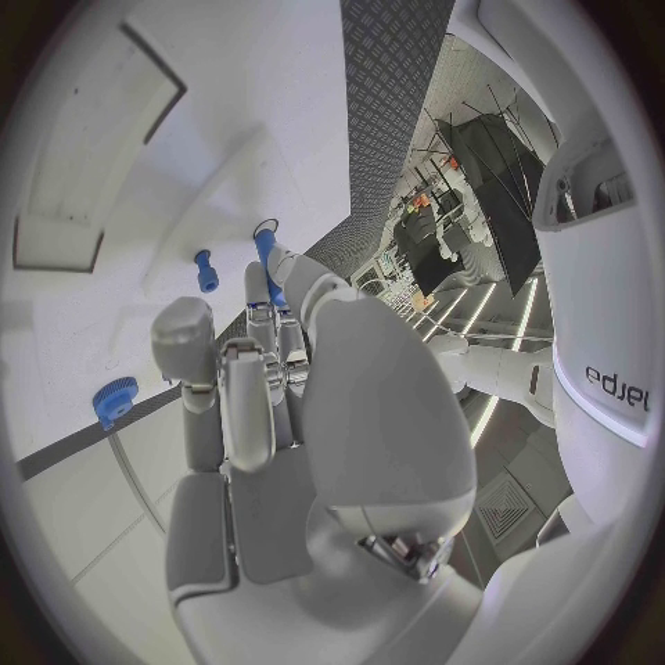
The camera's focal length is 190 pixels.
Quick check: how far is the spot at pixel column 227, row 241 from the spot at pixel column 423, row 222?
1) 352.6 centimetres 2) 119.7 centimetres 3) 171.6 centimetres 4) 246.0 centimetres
3) 171.6 centimetres
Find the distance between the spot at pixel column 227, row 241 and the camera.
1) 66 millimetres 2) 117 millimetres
2) 117 millimetres
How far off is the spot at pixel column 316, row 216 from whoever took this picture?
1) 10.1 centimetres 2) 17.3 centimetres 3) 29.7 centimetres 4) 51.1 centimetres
2) 17.3 centimetres
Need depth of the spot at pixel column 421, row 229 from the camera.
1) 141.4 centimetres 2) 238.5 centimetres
1) 141.4 centimetres
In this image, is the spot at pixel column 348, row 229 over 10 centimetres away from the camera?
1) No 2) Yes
2) Yes
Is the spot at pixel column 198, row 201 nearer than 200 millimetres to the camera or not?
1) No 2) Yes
2) Yes
